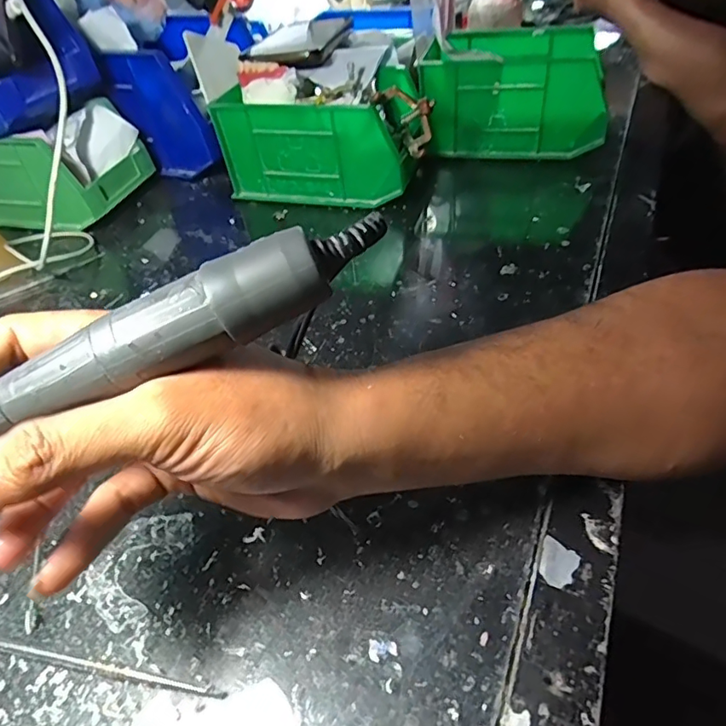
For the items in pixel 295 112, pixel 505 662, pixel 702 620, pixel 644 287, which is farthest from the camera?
pixel 702 620

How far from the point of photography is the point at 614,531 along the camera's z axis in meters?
0.24

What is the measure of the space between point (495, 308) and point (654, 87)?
1.398ft

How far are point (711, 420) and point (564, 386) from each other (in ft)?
0.25

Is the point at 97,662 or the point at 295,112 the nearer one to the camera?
the point at 97,662

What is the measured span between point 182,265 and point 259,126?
0.444 ft

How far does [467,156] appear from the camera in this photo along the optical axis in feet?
1.67

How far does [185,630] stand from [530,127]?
47.2 centimetres

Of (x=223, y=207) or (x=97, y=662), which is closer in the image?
(x=97, y=662)

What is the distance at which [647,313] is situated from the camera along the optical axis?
0.779ft

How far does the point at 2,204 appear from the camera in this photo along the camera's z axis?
50.3 cm

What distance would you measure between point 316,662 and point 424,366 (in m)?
0.13

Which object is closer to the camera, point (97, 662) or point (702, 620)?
point (97, 662)

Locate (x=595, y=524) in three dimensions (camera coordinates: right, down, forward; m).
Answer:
(0.107, 0.075, 0.244)

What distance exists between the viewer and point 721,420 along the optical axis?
23.1 cm

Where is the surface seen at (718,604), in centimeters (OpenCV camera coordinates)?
(62.1, 42.2, 92.1)

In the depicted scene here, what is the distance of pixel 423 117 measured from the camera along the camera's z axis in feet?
1.34

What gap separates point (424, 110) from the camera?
0.40m

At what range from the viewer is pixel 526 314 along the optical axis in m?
0.35

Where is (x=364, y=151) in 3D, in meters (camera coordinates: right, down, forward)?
(0.001, -0.174, 0.433)

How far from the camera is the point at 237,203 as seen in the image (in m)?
0.50

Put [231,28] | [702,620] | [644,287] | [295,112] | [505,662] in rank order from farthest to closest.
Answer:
[702,620], [231,28], [295,112], [644,287], [505,662]

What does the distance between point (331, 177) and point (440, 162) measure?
127mm
